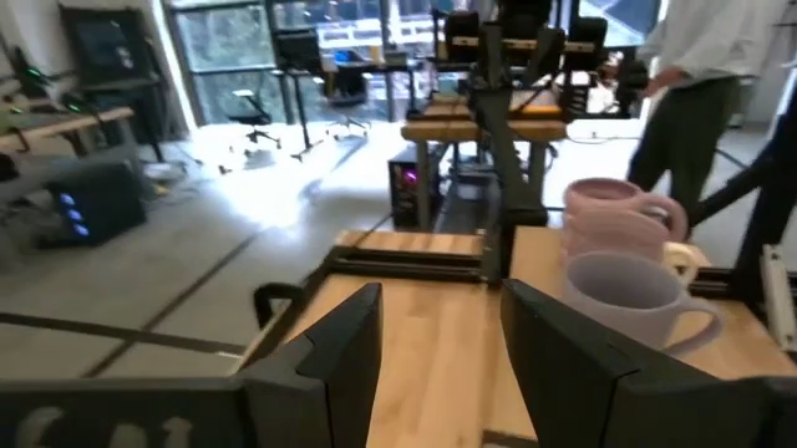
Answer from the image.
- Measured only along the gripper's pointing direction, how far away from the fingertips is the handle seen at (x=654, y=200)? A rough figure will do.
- 34 centimetres
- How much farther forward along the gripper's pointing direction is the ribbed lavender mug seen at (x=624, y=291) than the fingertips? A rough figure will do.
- 22 centimetres
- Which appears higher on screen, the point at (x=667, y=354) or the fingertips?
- the fingertips
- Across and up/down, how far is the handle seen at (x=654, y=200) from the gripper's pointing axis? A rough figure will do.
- right 27 centimetres, down 7 centimetres
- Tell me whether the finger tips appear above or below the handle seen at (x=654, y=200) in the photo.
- below
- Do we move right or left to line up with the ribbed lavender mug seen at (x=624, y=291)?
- right
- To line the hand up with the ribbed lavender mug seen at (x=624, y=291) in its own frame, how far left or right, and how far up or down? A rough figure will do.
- right 18 centimetres, down 12 centimetres
